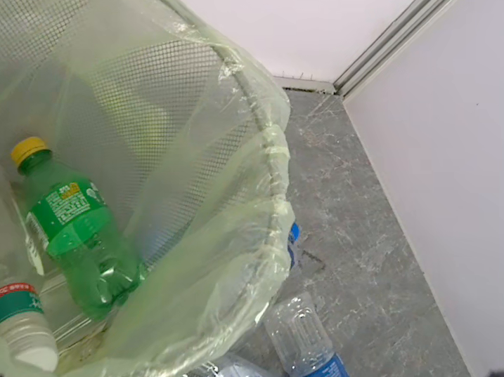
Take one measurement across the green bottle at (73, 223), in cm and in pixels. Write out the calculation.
Physical size: about 6.0 cm
Endpoints: (42, 243), (105, 203)
Apparent size = sqrt((105 - 42)^2 + (243 - 203)^2) = 75 px
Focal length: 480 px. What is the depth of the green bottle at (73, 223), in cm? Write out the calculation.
Distance from the camera = focal length * physical size / apparent size = 480 * 6.0 / 75 = 38.4 cm
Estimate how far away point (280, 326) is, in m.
0.53
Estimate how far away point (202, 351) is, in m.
0.21
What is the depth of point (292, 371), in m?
0.52
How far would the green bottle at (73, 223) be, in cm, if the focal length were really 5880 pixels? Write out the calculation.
Distance from the camera = focal length * physical size / apparent size = 5880 * 6.0 / 75 = 470.4 cm
